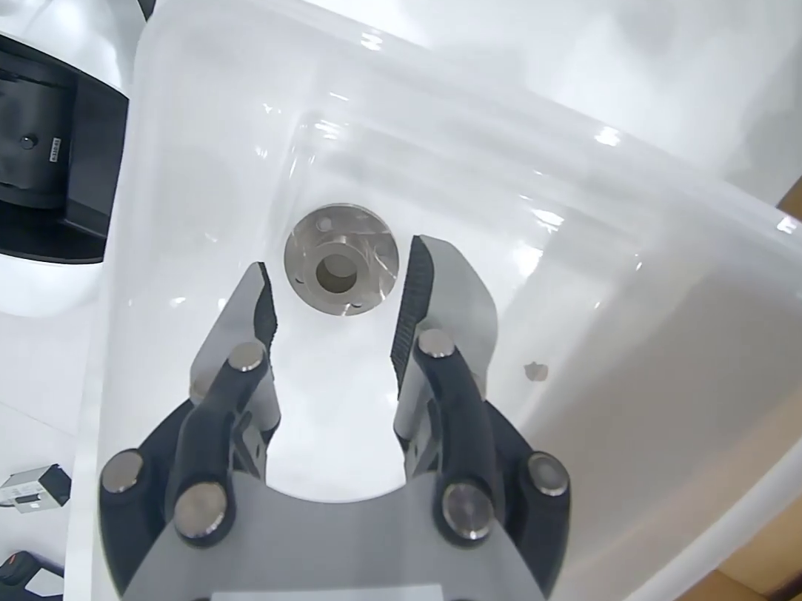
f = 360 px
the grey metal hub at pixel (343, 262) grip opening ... 2.2 inches
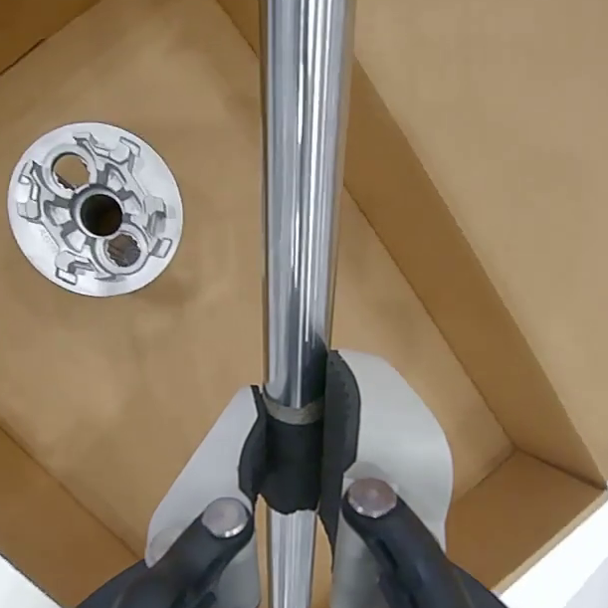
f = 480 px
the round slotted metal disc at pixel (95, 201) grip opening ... 2.2 inches
